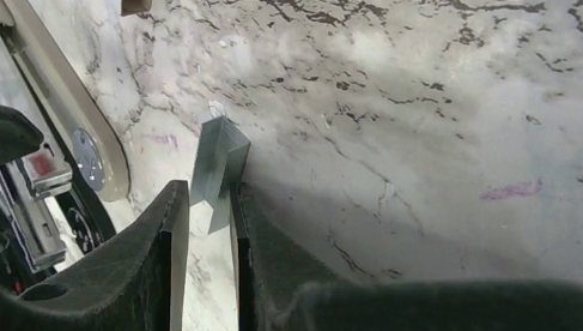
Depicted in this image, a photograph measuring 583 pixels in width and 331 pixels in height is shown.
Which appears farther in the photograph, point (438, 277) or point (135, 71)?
point (135, 71)

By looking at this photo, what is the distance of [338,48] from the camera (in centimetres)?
10.8

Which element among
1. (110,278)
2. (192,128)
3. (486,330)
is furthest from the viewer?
(192,128)

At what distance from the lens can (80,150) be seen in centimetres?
21.9

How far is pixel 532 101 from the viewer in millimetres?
84

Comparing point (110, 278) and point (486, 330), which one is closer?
point (486, 330)

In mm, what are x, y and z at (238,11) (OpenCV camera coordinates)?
(-13, -38, 126)

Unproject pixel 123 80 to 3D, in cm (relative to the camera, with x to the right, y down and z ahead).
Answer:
(-6.3, -3.2, 18.8)

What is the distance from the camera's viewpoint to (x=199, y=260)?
19.0 cm

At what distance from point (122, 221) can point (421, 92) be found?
0.580ft

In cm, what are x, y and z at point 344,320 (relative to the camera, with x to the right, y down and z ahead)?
(0.3, 1.0, 3.4)

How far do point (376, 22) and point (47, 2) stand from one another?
182 mm

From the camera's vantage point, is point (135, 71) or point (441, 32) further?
point (135, 71)

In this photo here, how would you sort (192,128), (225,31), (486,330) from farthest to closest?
(192,128), (225,31), (486,330)

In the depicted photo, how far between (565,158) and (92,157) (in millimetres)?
181

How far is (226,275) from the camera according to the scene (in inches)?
7.01

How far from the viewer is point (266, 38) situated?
4.82 inches

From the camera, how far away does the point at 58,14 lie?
0.705 feet

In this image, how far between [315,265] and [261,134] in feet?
0.18

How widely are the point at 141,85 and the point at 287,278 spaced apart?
119mm

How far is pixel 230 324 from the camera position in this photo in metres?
0.19

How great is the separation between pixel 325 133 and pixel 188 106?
0.06 m

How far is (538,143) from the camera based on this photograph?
0.281ft
